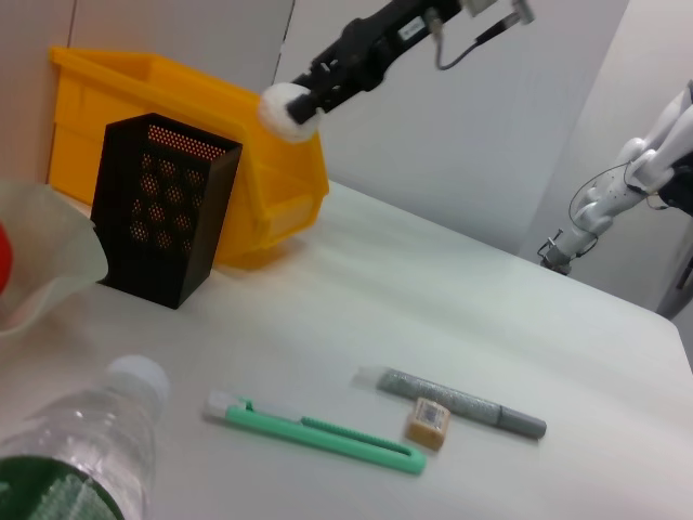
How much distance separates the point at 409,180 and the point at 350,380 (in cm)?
51.7

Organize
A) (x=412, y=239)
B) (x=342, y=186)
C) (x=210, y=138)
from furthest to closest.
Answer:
(x=342, y=186)
(x=412, y=239)
(x=210, y=138)

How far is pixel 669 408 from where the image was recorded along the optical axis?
0.568 m

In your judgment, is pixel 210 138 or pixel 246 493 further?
pixel 210 138

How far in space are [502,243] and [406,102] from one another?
0.760 feet

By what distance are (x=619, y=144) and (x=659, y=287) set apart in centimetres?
53.9

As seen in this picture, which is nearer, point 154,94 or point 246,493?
point 246,493

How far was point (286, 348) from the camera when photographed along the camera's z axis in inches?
18.04

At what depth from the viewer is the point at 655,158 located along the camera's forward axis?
1931mm

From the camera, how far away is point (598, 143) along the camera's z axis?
2.422 metres

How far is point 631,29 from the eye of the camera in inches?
89.79

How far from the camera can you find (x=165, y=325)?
0.436 meters

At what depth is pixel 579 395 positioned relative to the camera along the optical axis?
53.5cm

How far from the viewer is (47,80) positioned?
0.541 m

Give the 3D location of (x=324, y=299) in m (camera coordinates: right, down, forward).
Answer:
(-0.013, 0.031, 0.551)

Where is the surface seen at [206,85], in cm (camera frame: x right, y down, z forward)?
(-12.8, -17.0, 63.5)

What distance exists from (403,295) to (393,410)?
0.650ft

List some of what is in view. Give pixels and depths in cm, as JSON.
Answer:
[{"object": "grey wall", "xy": [520, 120], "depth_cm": 85.3}]
